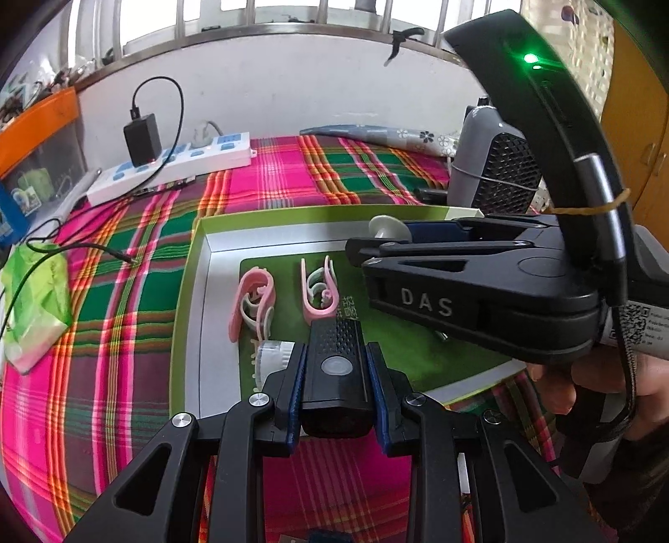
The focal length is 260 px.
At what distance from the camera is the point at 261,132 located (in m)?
0.450

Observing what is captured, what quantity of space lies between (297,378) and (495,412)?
0.238ft

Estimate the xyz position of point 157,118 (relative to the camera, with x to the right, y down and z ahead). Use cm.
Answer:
(-34.7, -32.8, 34.2)

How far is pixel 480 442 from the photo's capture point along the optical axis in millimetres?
58

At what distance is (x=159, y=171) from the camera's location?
0.814ft

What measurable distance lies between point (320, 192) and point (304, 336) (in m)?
0.163

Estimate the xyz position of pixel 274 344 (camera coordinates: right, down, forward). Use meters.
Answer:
(-0.029, 0.030, 0.122)

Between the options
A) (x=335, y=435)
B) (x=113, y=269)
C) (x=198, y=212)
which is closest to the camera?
(x=335, y=435)

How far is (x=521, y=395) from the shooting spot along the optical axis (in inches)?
5.24

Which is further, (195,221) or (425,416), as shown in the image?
(195,221)

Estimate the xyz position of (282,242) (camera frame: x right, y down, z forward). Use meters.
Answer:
(-0.039, -0.031, 0.193)

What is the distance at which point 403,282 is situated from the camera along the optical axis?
0.080 metres

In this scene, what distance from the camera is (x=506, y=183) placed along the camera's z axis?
19.6 centimetres

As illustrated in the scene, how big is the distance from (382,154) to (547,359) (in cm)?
36.9

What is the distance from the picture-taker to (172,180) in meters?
0.263

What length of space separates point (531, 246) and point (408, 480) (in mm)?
126

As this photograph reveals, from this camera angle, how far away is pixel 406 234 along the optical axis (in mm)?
171

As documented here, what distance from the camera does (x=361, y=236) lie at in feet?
0.671

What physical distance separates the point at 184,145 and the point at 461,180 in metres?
0.356

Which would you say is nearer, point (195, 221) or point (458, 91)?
point (195, 221)

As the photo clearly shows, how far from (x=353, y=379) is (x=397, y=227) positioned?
4.44 inches

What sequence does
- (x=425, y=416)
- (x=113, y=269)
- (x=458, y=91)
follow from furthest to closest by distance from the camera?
1. (x=458, y=91)
2. (x=113, y=269)
3. (x=425, y=416)

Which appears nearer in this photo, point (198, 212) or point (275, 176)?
point (198, 212)
